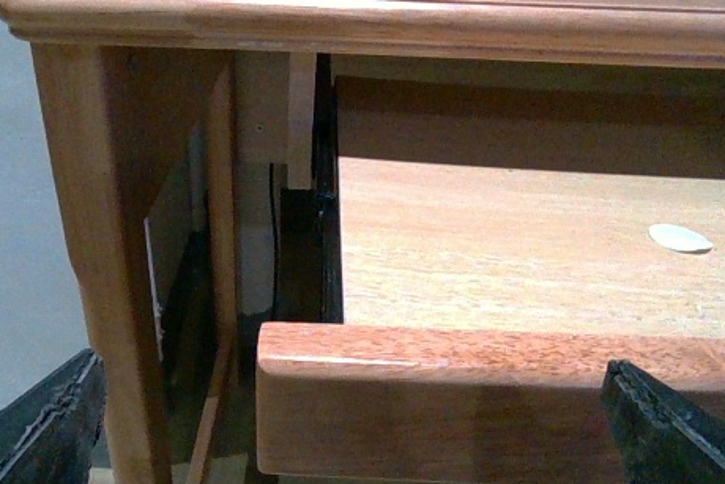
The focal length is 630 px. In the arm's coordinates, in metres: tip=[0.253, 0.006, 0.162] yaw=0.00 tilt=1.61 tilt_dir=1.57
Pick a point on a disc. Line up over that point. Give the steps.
Disc: at (680, 235)
Spot straight below the gripper: below the picture
Error right in the picture ≈ 0.163 m
Error up in the picture ≈ 0.166 m
Picture right, in the arm's axes = (cos(yaw), sin(yaw)) = (cos(0.00), sin(0.00)) = (1.000, 0.000)
Picture up, in the arm's axes = (-sin(yaw), cos(yaw)) = (0.000, 1.000)
Move = error right * picture right + error up * picture up = 0.163 * (1.000, 0.000) + 0.166 * (0.000, 1.000) = (0.163, 0.166) m
Goal = tip + move = (0.253, 0.006) + (0.163, 0.166) = (0.416, 0.172) m
Distance to move = sqrt(0.163^2 + 0.166^2) = 0.233 m
Lined up before moving (within 0.02 m)? 0.233 >= 0.02, so no
